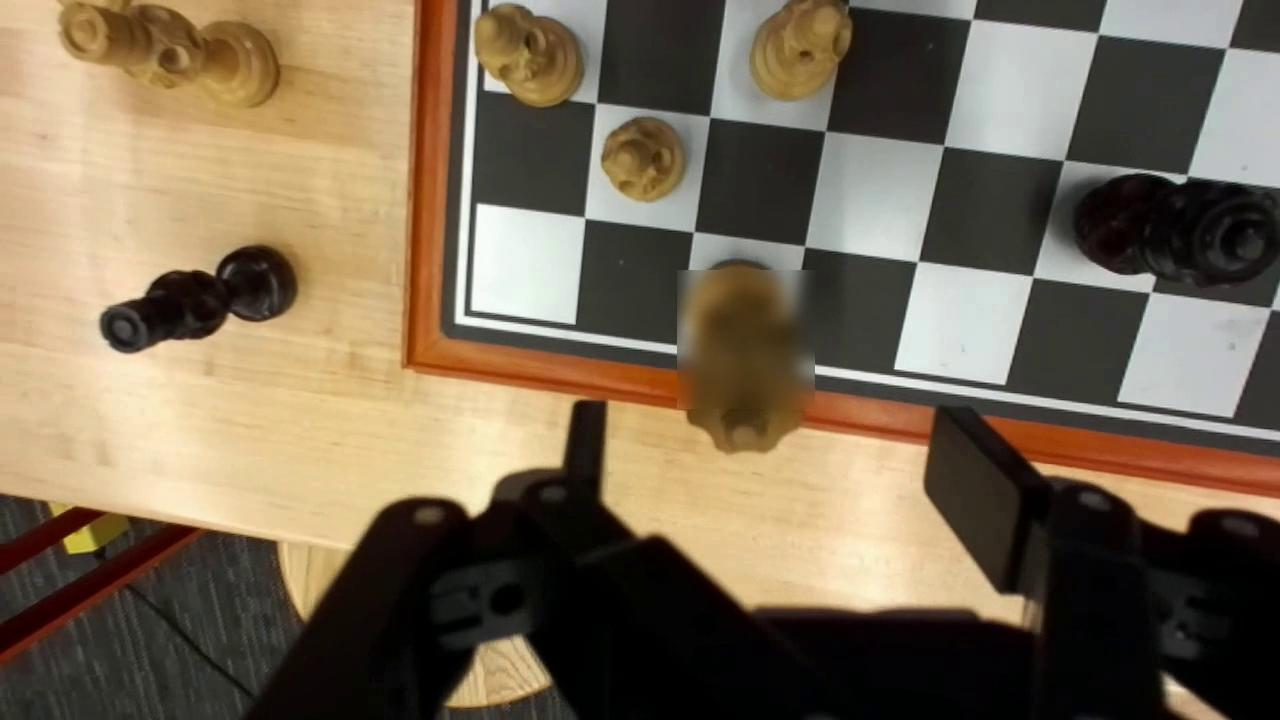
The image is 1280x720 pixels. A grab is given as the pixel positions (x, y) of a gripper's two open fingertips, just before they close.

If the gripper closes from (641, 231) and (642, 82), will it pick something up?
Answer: Yes

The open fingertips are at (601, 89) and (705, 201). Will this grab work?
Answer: Yes

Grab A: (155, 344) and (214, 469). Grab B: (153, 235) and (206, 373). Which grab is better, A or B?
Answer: B

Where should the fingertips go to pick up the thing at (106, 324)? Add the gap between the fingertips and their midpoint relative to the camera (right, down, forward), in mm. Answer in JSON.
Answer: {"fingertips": [[185, 241], [200, 363]], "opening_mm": 44, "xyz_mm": [-159, -20, 259]}

